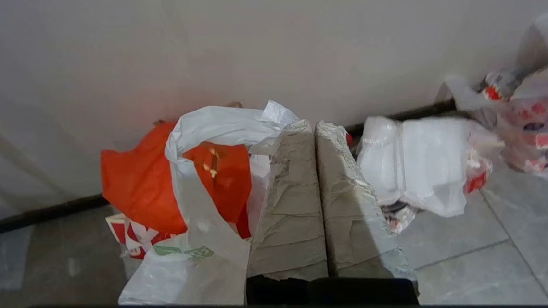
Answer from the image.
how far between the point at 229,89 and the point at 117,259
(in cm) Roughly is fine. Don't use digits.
Fifty centimetres.

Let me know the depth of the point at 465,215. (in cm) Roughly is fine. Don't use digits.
Seventy-two centimetres.

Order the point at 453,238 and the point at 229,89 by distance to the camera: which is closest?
The point at 229,89.

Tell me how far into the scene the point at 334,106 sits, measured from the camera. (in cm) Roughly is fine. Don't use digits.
Seventy-three centimetres.

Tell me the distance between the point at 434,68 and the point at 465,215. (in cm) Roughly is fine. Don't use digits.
Thirty-five centimetres.

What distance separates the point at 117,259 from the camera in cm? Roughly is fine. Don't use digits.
Seventy-five centimetres.

